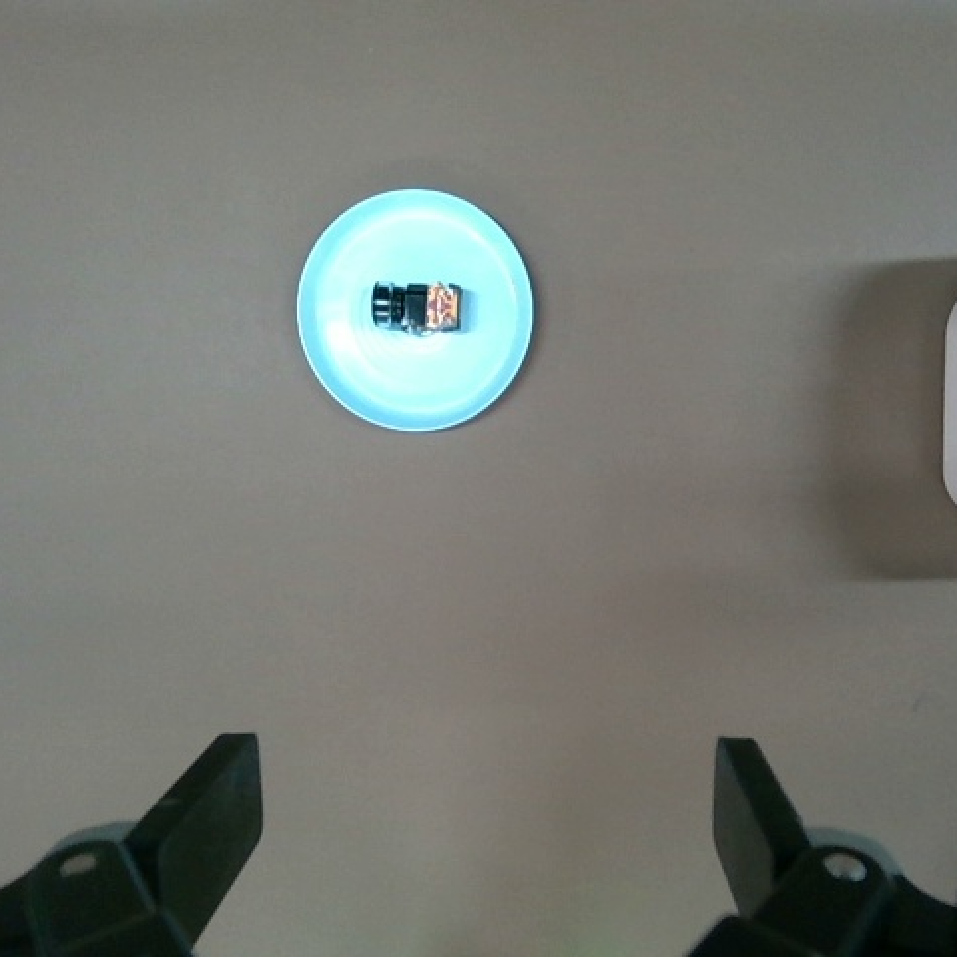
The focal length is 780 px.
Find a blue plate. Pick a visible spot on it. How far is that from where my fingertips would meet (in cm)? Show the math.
Where the fingertips would meet: pixel (488, 779), depth ≈ 16.4 cm
Blue plate: pixel (413, 383), depth ≈ 62.2 cm
Forward = object depth - fingertip depth = 62.2 - 16.4 = 45.8 cm
Right of the fingertips ≈ -8.9 cm
Down from the fingertips ≈ -14.5 cm
Total distance = √(forward² + right² + down²) = √(45.8² + (-8.9)² + (-14.5)²) = 48.9 cm
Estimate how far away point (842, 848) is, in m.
0.111
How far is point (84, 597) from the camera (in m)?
0.652
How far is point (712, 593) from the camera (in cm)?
64.3
